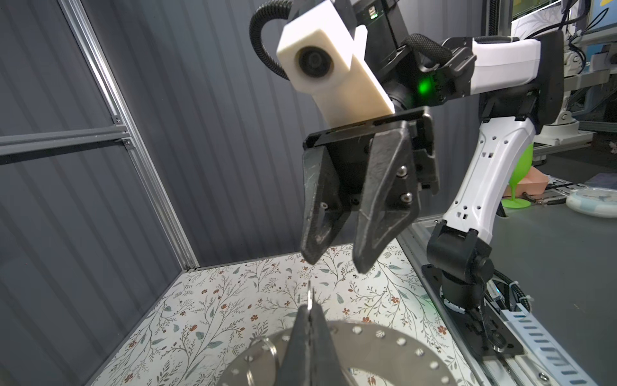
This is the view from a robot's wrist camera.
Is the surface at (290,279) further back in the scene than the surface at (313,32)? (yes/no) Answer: Yes.
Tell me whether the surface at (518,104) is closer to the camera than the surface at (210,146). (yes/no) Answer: Yes.
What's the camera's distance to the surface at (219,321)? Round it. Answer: ~0.51m.
